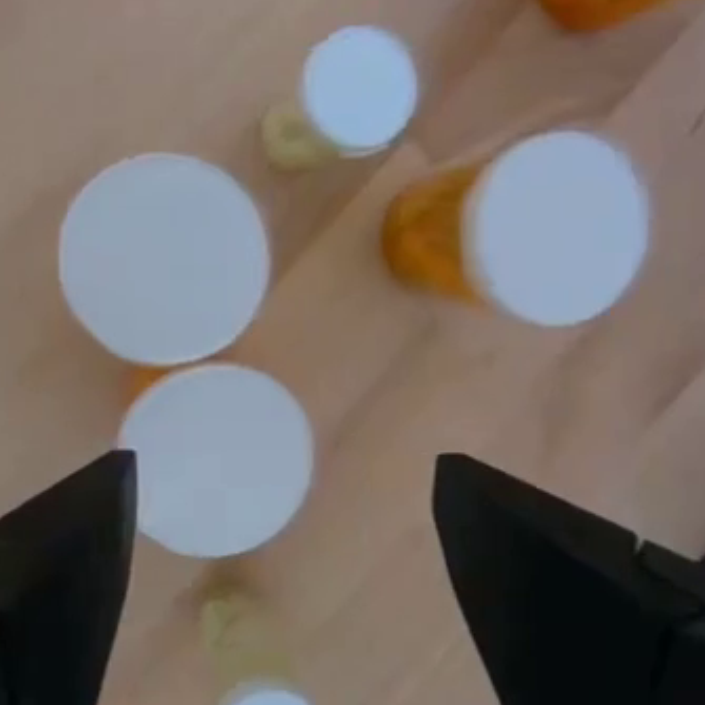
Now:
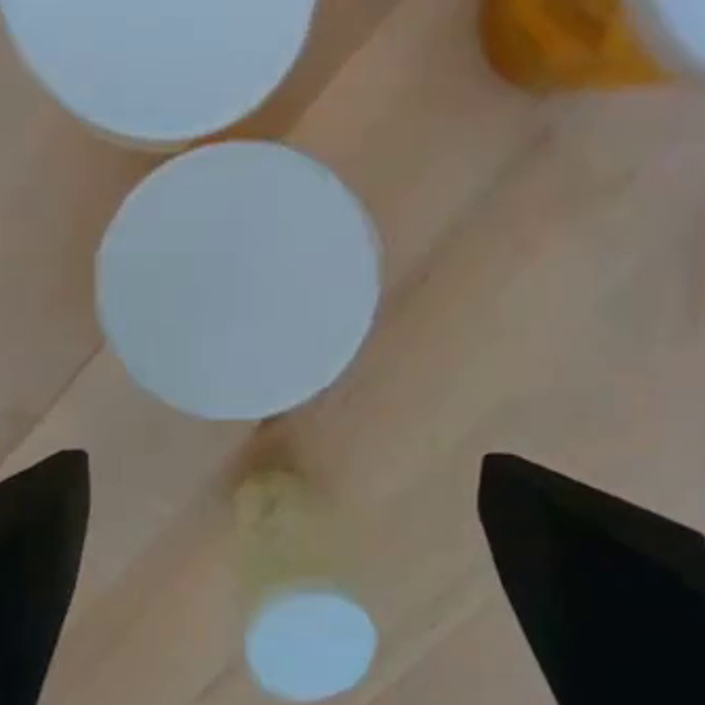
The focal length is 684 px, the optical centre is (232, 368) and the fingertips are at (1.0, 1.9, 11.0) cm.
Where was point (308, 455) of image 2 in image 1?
[261, 583]
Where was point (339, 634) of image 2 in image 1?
out of view
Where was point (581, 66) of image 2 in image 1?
[453, 283]
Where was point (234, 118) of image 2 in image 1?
[210, 353]
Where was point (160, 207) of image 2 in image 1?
[162, 412]
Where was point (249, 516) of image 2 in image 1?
[214, 628]
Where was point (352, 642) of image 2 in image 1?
out of view
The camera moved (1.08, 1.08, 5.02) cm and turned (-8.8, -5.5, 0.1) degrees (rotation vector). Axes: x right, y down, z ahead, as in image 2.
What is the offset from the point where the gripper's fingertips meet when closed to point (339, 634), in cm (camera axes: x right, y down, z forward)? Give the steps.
Same point in image 1: out of view, so can't triangulate
Depth by eye ≈ 15.1 cm
Right of the camera = (x - centre x) × depth / focal length = (339 - 232) × 15.1 / 684 = 2.4 cm
Down from the camera = (y - centre y) × depth / focal length = (634 - 368) × 15.1 / 684 = 5.9 cm
Offset = (right, down, depth) - fingertips = (2.4, 5.9, 15.1) - (1.0, 1.9, 11.0) = (1.4, 4.0, 4.1) cm
Between the fingers? no
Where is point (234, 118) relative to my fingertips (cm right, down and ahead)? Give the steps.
Same point in image 1: (210, 353)
Lens distortion: small
Corrected for the turn = (210, 353) rotated by (8.8, 5.5, -0.1) degrees = (276, 246)
Parallax in y = 246 - 118 = 128 px
Pixels from centre = 246 - 368 = -122 px
Depth = (focal length × move down - pixels from centre × move ahead) / parallax = (684 × 1.08 - (-122) × 5.02) / 128 = (738.72 - (-612.44)) / 128 = 1351.16 / 128 = 10.6 cm
Right of the camera = (x - centre x) × depth / focal length = (234 - 232) × 10.6 / 684 = 0.0 cm
Down from the camera = (y - centre y) × depth / focal length = (118 - 368) × 10.6 / 684 = -3.9 cm
Offset = (right, down, depth) - fingertips = (0.0, -3.9, 10.6) - (1.0, 1.9, 11.0) = (-1.0, -5.8, -0.4) cm
Between the fingers? no
